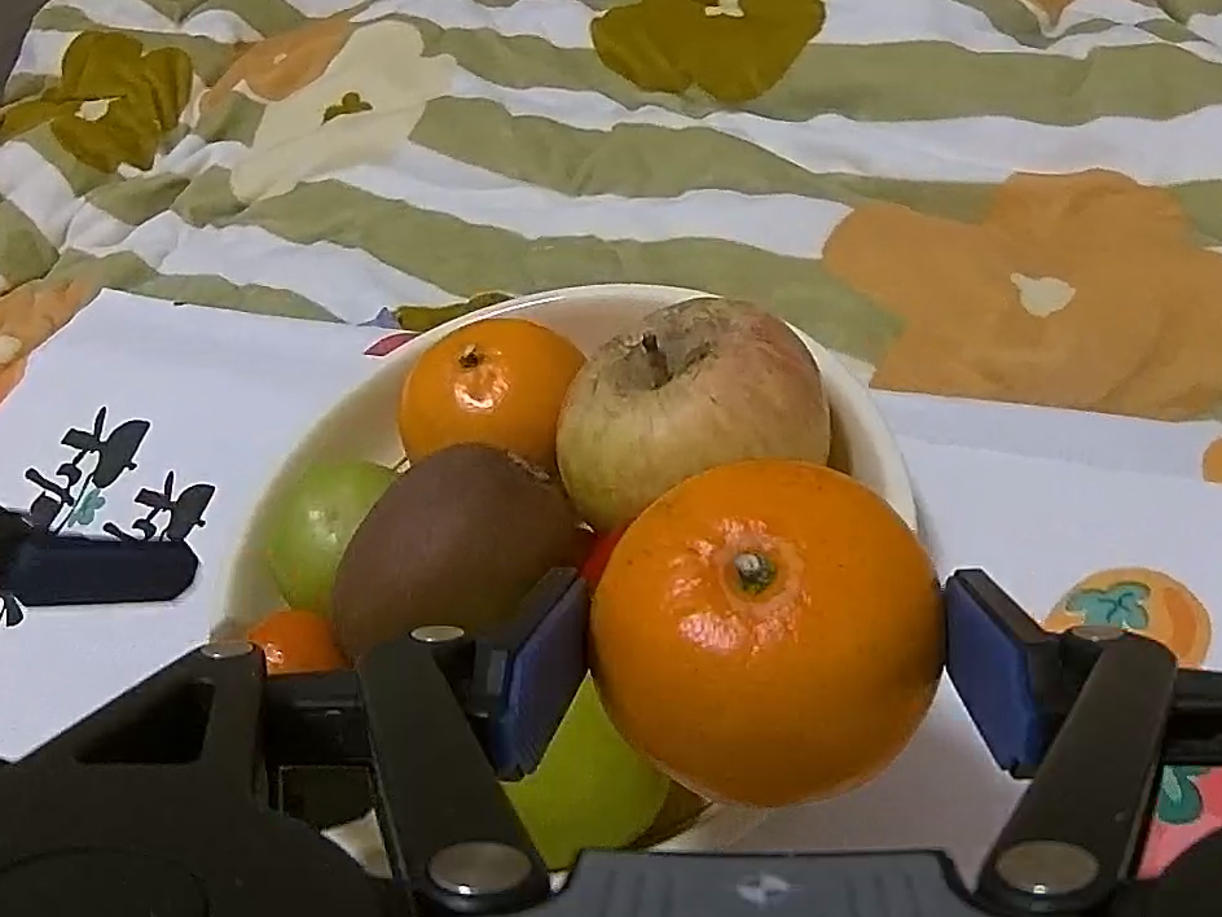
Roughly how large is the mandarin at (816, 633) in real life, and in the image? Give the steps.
Physical span ≈ 4.8 cm
Edges: (592, 633), (943, 633)
Span in pixels = 943 − 592 = 351 px
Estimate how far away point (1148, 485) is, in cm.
27.2
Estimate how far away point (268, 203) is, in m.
0.82
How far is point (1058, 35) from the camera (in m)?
0.81
